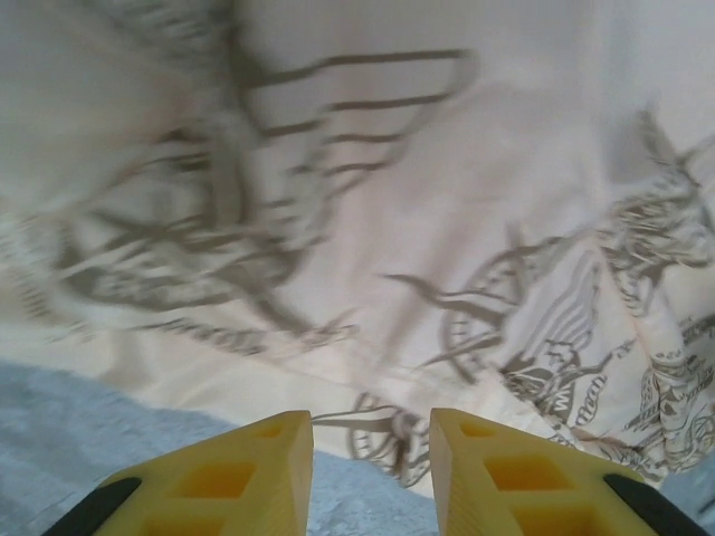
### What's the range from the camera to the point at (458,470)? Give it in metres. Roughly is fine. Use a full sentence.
The distance between the lens and the point at (458,470) is 0.07 m.

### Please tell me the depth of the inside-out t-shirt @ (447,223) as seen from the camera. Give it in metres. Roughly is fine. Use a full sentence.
The distance between the lens and the inside-out t-shirt @ (447,223) is 0.16 m.

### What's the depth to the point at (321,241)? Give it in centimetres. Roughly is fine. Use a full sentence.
From the lens, the point at (321,241) is about 15 cm away.

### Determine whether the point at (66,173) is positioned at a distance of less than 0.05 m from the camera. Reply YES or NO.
NO.

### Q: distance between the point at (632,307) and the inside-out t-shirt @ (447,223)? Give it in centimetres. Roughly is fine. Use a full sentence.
Measured in 3D, the distance from the point at (632,307) to the inside-out t-shirt @ (447,223) is 15 cm.

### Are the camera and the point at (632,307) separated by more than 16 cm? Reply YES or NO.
YES.

